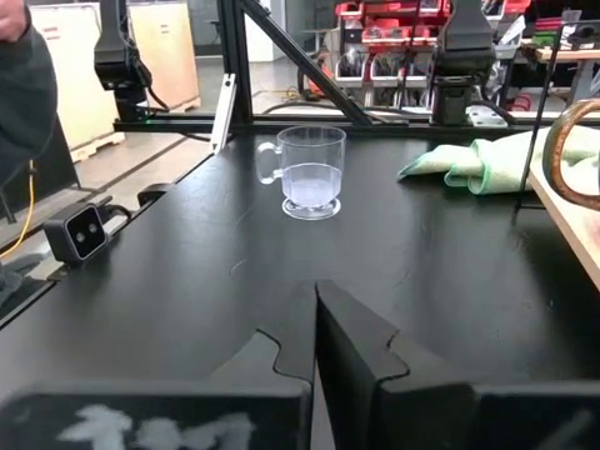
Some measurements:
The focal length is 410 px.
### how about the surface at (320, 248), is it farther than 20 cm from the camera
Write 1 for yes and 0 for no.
1

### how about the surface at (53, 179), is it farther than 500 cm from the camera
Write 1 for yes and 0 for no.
0

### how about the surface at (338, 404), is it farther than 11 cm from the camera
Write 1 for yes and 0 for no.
0

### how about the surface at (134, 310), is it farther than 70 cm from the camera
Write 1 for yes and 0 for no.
0

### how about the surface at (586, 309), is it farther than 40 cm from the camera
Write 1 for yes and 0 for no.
0

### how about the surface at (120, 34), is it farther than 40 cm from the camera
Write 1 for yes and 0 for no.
1

